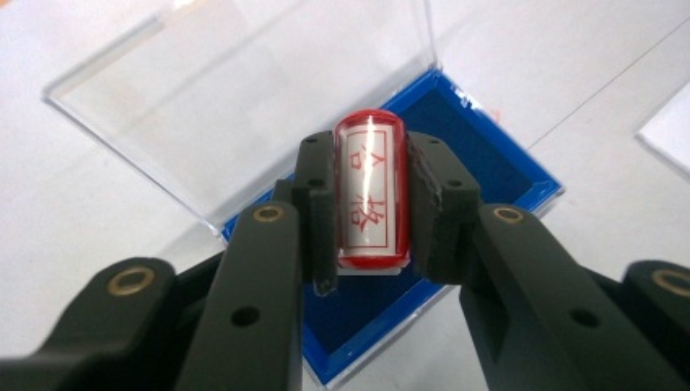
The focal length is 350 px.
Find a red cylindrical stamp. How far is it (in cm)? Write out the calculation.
Position in the image: (370, 132)
Endpoints: (369, 109), (374, 267)
Size in the image = sqrt((374 - 369)^2 + (267 - 109)^2) = 158 px
Actual size: about 4.7 cm
Distance = focal length * actual size / size in the image = 350 * 4.7 / 158 = 10.4 cm
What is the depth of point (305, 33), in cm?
21.0
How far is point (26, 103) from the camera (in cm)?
21.7
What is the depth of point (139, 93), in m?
0.210
